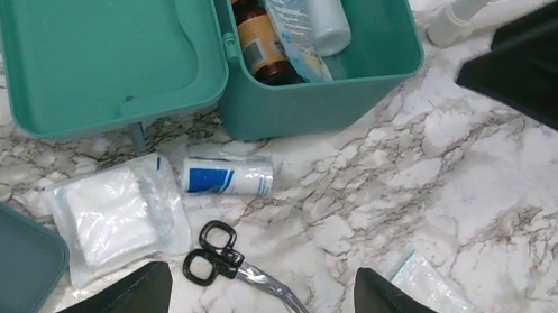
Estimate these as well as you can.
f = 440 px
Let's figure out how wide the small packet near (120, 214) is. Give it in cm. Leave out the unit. 10.2
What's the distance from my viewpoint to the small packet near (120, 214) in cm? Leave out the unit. 37.5
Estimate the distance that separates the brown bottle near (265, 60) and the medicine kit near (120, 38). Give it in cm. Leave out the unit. 12.4
